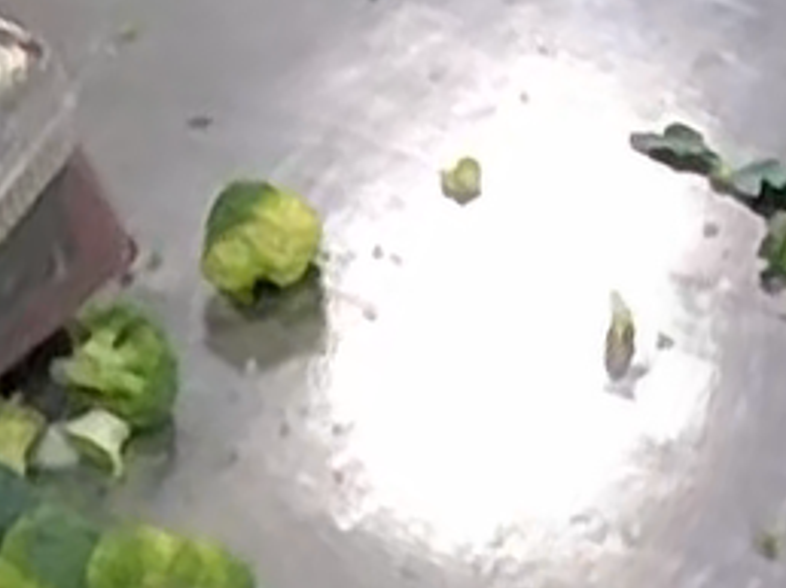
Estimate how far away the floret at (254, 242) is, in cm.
85.2
